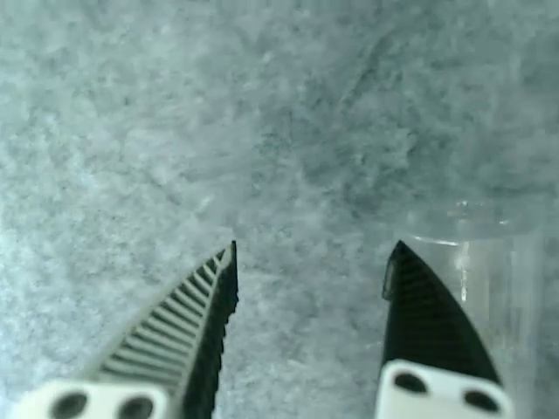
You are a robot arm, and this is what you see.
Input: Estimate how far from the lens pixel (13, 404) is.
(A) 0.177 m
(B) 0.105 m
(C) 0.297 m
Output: (A)
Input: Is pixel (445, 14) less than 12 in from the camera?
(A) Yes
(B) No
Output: (A)
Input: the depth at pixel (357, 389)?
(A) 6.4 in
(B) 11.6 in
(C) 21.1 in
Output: (A)
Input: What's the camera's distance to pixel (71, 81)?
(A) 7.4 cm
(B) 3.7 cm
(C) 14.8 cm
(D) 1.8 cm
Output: (C)
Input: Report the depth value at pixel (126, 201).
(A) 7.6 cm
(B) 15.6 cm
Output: (B)
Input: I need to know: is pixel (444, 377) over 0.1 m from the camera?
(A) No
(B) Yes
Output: (A)
